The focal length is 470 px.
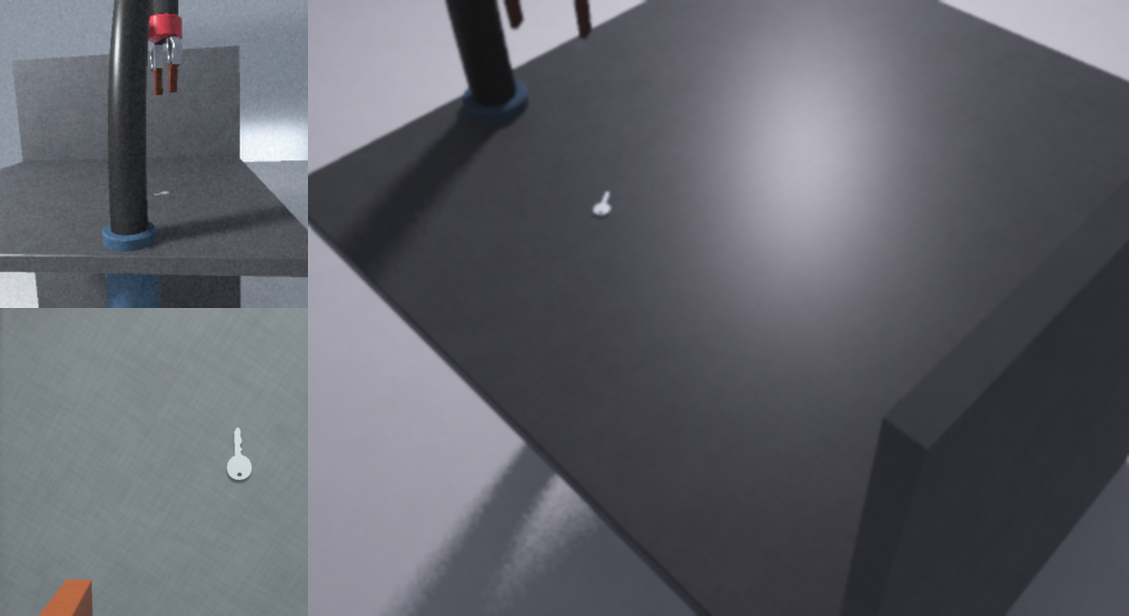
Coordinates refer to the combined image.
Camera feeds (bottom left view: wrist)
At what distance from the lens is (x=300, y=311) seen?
35.3cm

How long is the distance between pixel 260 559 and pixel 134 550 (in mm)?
106

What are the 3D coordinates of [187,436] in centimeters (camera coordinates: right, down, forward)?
(2.7, -2.1, 38.1)

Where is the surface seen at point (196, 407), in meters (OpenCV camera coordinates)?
(0.035, -0.044, 0.376)

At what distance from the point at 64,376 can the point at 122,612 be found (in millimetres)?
206

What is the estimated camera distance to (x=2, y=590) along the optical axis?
1.396 ft

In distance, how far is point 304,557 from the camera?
0.384 m

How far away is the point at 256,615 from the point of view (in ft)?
1.304

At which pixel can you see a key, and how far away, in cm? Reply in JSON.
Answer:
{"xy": [238, 461], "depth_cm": 37.6}

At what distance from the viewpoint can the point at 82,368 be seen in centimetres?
38.4

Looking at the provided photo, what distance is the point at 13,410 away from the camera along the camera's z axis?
0.398m

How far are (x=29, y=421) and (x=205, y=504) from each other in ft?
0.523

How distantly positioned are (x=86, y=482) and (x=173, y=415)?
9.2 cm

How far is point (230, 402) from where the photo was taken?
14.65 inches

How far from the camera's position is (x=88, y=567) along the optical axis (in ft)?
1.349
